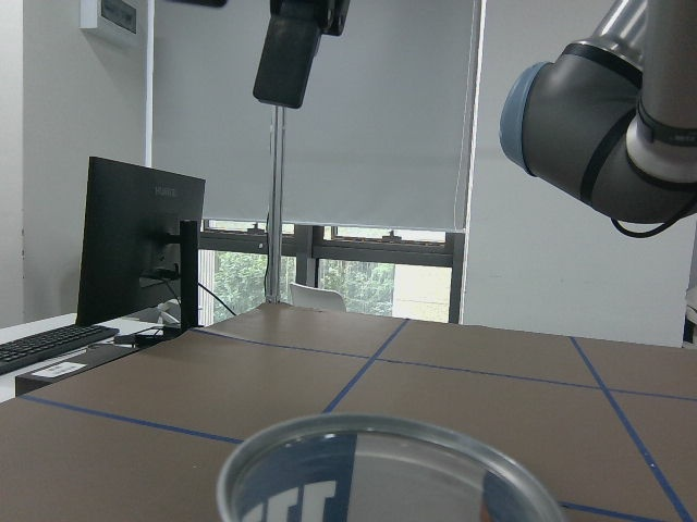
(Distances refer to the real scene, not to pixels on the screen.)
Input: How far are the spot at pixel <107, 231> and the spot at pixel <648, 374> from each other?
Output: I get 3.5 feet.
Input: Find the distance between the spot at pixel <107, 231> and the camera.
Output: The depth is 3.2 feet.
Input: What's the extra depth of the spot at pixel <71, 334> beyond the spot at pixel <543, 417>?
Output: I'd say 1.9 feet.
Input: Please report the distance between the lens and the spot at pixel <648, 374>.
Output: 3.1 feet.
